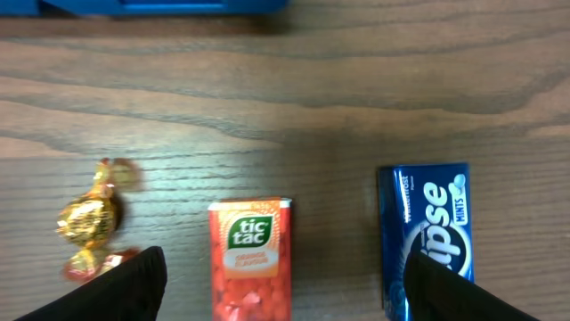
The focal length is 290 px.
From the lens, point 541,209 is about 15.7 centimeters away.
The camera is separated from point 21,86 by 14.5 centimeters.
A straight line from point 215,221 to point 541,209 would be 17.5 centimeters long.
